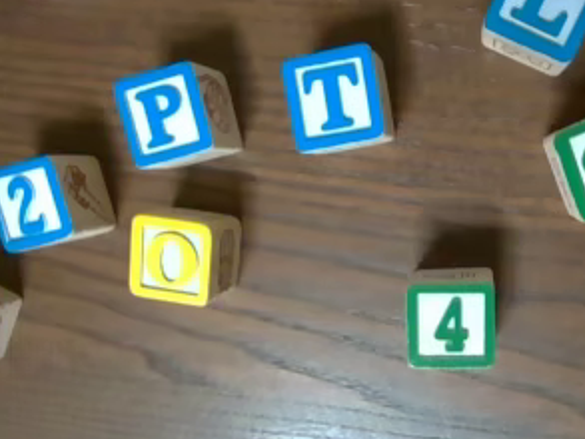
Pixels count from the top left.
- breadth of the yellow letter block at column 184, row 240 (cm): 3.9
